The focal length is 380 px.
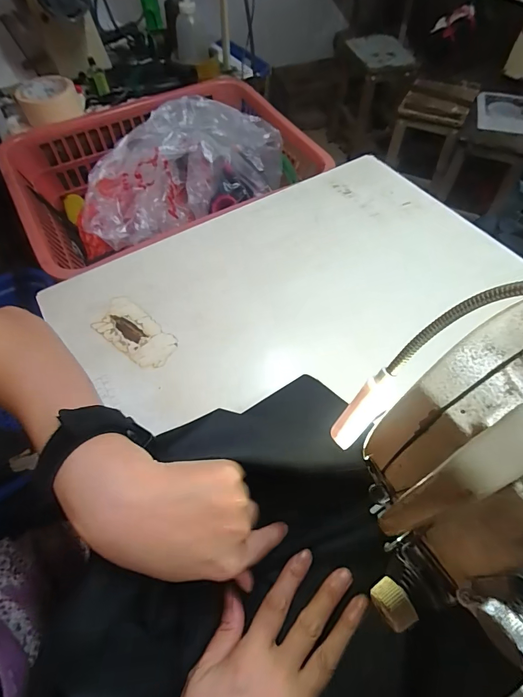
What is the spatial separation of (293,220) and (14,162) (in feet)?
1.64

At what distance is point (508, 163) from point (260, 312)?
1.19 metres

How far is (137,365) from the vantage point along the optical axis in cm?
40.5

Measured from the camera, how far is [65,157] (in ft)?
2.27

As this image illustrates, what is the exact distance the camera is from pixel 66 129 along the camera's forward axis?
0.67 m

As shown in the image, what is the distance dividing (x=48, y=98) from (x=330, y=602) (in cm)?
85.7

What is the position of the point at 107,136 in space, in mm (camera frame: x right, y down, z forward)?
(-287, -395, 704)

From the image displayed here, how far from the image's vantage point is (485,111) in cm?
121.2

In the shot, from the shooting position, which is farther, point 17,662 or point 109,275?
point 109,275

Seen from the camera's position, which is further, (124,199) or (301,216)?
(124,199)

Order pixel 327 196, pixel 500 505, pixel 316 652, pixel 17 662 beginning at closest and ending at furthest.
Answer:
pixel 500 505, pixel 316 652, pixel 17 662, pixel 327 196

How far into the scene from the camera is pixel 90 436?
0.23 metres

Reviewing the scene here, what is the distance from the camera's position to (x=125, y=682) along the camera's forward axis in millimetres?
246

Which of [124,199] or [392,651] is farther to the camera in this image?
[124,199]

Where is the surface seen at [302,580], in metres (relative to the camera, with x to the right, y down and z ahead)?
(0.031, 0.178, 0.290)

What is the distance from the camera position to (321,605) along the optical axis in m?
0.28

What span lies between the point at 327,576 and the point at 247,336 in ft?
0.79

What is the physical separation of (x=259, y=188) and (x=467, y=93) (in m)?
1.11

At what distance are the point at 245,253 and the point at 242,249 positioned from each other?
0.01 m

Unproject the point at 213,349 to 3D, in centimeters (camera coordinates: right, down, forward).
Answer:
(-5.3, 0.1, 41.6)

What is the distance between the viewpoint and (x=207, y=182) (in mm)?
578

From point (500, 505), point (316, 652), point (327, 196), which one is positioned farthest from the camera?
point (327, 196)

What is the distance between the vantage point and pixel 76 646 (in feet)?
0.80
